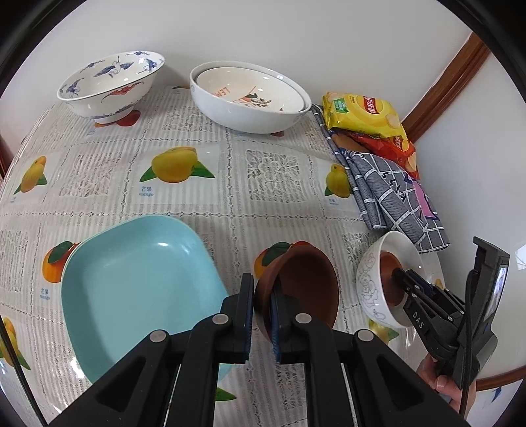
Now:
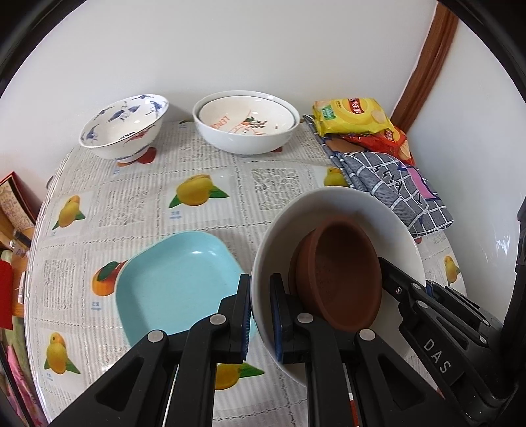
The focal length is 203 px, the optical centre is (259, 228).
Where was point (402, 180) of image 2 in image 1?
[406, 192]
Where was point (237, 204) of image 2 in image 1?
[223, 188]
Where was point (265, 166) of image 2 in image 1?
[262, 148]
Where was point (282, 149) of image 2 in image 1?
[283, 134]
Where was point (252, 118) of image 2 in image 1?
[255, 95]
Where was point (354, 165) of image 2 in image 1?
[363, 166]
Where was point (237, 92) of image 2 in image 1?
[244, 64]
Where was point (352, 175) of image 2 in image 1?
[358, 176]
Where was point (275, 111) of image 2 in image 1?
[283, 92]
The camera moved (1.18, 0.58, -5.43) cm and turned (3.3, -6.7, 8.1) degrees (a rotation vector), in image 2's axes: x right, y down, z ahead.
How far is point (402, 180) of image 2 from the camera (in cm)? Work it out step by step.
Same point in image 1: (406, 192)
Lens distortion: too large to triangulate
Depth by eye: about 34.5 cm
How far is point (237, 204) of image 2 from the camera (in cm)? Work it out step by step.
Same point in image 1: (223, 188)
Lens distortion: small
Without the rotation = (223, 188) rotated by (-3.3, 6.7, -8.1) degrees = (243, 204)
Disparity in x = 243 - 237 = 6 px, too small to triangulate
Depth by eye: about 29.3 cm
